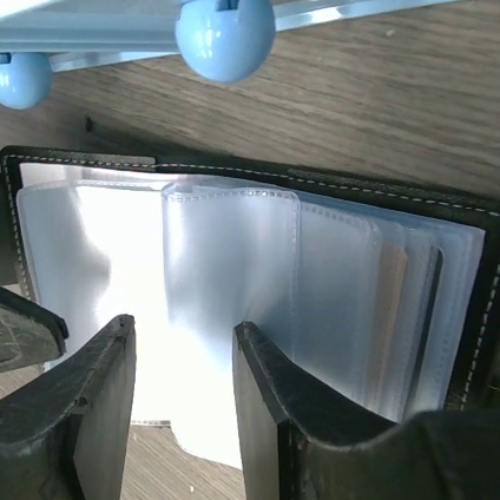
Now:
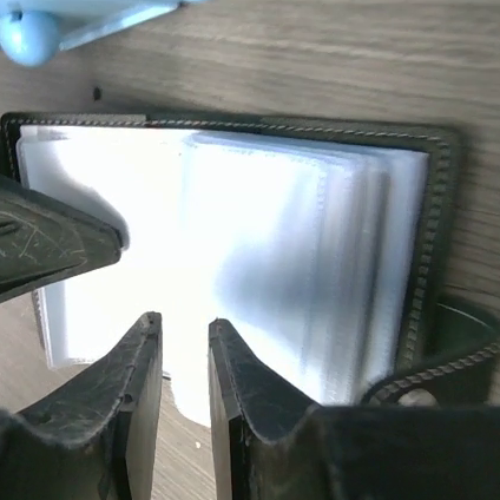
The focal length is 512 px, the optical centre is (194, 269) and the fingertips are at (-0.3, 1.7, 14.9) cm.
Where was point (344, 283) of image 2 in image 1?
[372, 361]
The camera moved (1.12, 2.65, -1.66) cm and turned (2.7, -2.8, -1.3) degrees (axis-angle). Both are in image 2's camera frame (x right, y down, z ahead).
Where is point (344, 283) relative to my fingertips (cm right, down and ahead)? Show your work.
Match in image 1: (372, 361)
Lens distortion: small
With the camera's turn undone = (372, 361) rotated by (-2.7, 2.8, 1.3) degrees = (400, 393)
Shift in y = 393 - 283 = 110 px
Pixels from centre = 393 - 269 = 124 px
Depth = (focal length * move down - pixels from centre * move ahead) / shift = (512 * 2.65 - 124 * (-1.66)) / 110 = (1356.8 - (-205.84)) / 110 = 1562.64 / 110 = 14.2 cm
Right of the camera = (x - centre x) * depth / focal length = (344 - 194) * 14.2 / 512 = 4.2 cm
Down from the camera = (y - centre y) * depth / focal length = (283 - 269) * 14.2 / 512 = 0.4 cm
Offset = (right, down, depth) - fingertips = (4.2, 0.4, 14.2) - (-0.3, 1.7, 14.9) = (4.5, -1.3, -0.7) cm
Is that point where the fingertips would close? maybe
